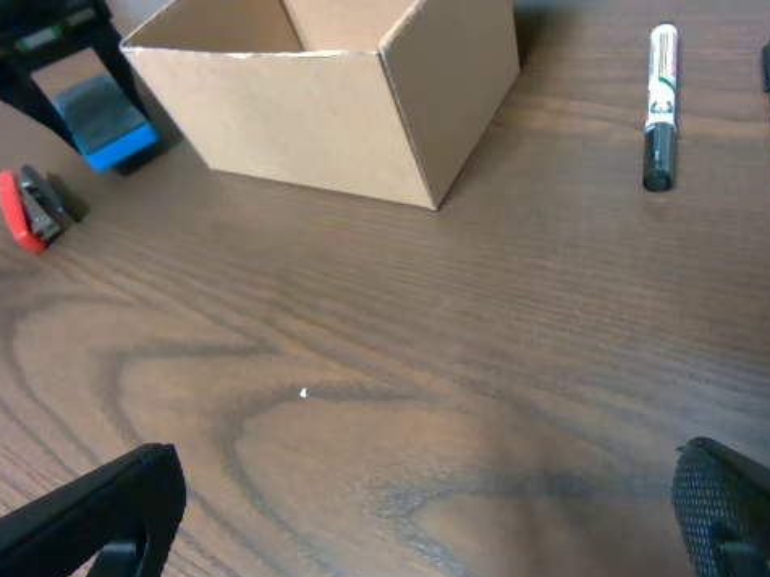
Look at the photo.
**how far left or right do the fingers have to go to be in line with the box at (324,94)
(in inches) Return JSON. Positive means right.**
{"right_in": -1.9}

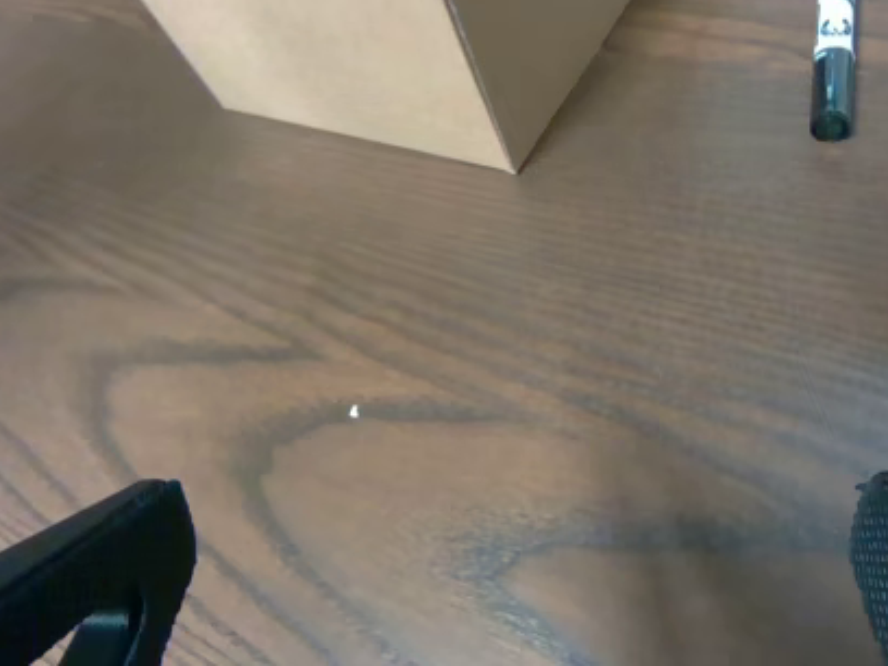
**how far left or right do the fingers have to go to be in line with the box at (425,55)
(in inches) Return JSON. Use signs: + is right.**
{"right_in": -1.3}

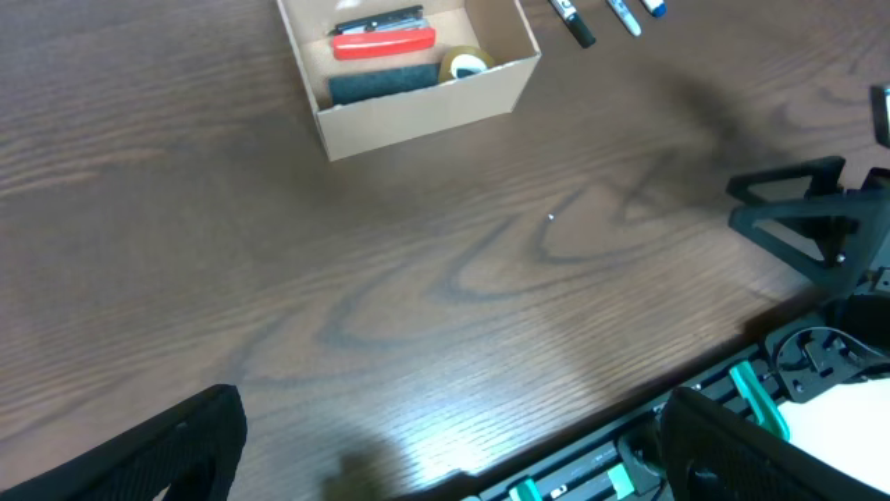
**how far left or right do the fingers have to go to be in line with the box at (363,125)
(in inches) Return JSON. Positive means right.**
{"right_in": -2.8}

